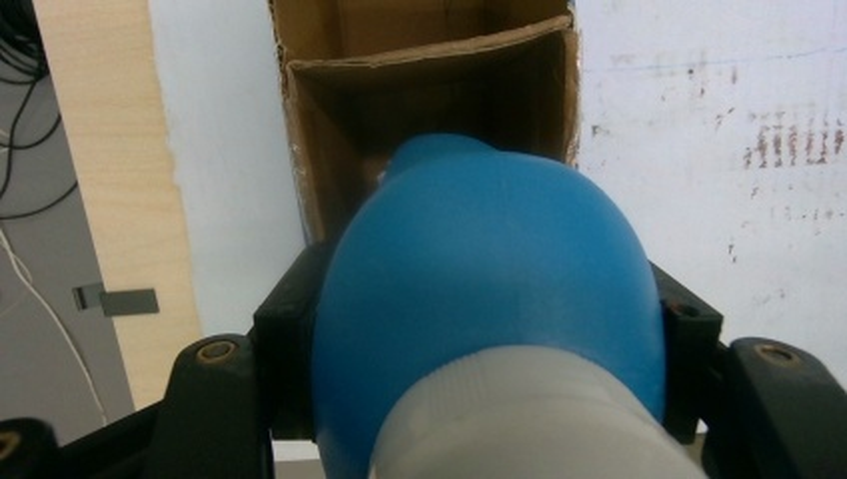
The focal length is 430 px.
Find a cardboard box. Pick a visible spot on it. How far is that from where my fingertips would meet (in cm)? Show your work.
Where the fingertips would meet: pixel (462, 265), depth ≈ 11.2 cm
Cardboard box: pixel (478, 54), depth ≈ 15.8 cm
Ahead = object depth - fingertip depth = 15.8 - 11.2 = 4.6 cm
Right of the fingertips ≈ 1.0 cm
Down from the fingertips ≈ -7.4 cm
Total distance = √(ahead² + right² + down²) = √(4.6² + 1.0² + (-7.4)²) = 8.8 cm
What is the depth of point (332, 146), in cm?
20.5
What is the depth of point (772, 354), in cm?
6.9
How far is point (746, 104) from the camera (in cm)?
31.3
